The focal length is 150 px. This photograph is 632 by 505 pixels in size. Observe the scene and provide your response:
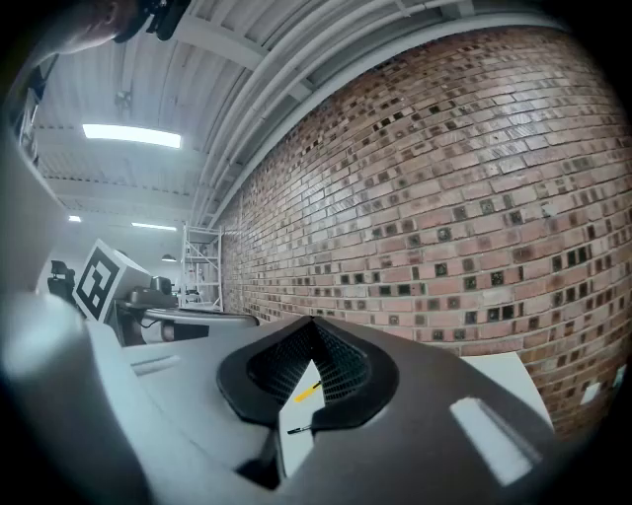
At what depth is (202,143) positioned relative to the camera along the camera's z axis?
160.2 cm

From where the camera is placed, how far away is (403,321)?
19.47 inches

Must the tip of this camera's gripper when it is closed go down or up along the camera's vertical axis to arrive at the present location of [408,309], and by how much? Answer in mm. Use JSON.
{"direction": "down", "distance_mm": 188}

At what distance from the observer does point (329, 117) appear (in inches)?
33.28

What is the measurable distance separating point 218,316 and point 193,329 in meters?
0.026

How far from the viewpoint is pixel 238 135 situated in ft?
4.181

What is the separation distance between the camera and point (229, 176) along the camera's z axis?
2.060 metres

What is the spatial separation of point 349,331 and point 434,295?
0.544 meters

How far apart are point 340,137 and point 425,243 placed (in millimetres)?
750

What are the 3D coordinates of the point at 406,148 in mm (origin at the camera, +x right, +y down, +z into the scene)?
(398, -427, 520)

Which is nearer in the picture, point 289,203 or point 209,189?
point 289,203

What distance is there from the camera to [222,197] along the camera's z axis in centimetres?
280.8

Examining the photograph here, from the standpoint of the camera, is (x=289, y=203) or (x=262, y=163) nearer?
(x=289, y=203)

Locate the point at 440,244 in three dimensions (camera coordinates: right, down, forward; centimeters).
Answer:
(44.3, -0.7, 43.3)

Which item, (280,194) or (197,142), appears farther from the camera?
(197,142)

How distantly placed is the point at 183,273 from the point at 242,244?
134.9cm

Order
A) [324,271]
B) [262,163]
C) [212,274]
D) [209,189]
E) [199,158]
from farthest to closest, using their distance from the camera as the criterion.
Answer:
[212,274] > [209,189] > [199,158] > [262,163] > [324,271]

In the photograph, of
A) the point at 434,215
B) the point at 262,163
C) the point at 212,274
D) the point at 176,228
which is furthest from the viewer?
the point at 176,228

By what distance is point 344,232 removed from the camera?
0.720 metres

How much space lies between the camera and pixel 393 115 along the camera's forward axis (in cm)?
54.7

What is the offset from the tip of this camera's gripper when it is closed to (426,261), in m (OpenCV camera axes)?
(0.409, 0.004, 0.358)

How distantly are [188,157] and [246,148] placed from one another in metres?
0.907

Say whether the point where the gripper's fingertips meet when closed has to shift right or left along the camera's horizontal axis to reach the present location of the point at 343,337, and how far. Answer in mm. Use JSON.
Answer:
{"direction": "right", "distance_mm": 24}

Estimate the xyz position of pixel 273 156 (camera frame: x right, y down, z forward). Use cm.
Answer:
(-41.8, -89.8, 132.7)

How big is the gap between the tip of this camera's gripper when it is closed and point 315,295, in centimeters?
74.5

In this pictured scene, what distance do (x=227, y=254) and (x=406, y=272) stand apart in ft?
7.515

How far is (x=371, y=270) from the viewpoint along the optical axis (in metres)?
0.609
